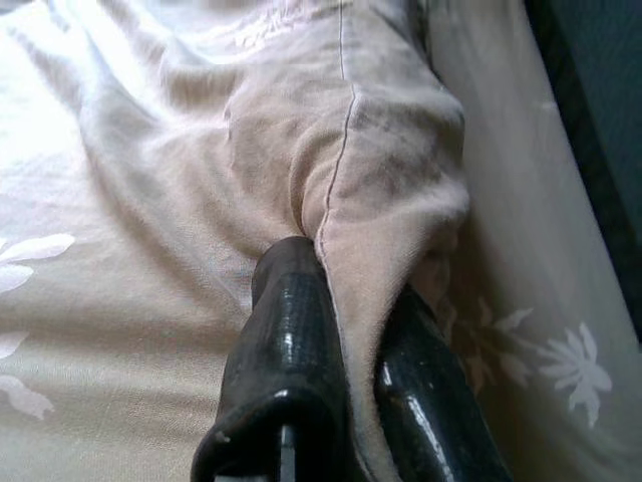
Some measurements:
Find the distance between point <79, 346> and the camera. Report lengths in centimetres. 10.6
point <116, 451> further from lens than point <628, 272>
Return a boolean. False
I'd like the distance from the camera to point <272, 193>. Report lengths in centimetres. 11.1
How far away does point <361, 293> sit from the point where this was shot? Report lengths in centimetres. 6.2
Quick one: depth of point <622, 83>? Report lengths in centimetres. 30.3
